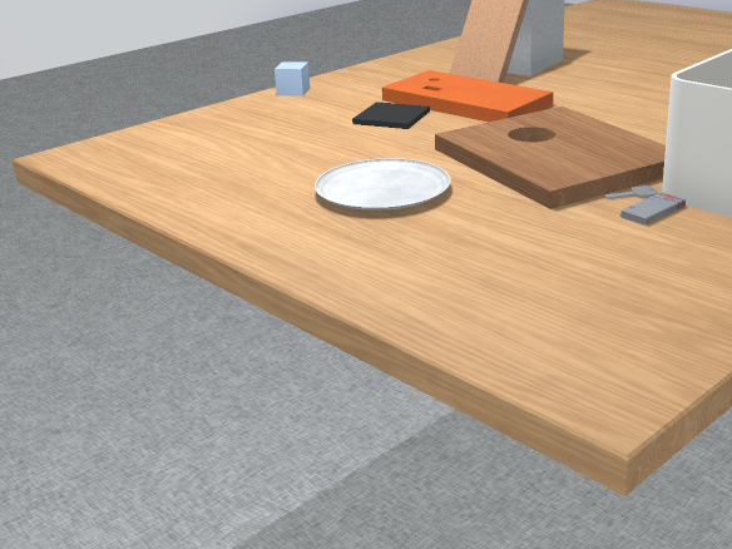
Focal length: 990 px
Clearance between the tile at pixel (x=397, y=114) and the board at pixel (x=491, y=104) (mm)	5
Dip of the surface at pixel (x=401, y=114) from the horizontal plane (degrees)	0
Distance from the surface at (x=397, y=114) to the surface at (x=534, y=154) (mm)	235
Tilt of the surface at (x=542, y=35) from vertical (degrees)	0
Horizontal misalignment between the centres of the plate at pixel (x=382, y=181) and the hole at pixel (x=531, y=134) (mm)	189
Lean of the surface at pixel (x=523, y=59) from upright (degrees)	0
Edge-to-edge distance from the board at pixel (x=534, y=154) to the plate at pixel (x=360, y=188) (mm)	39
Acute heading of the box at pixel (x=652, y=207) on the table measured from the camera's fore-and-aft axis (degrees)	52
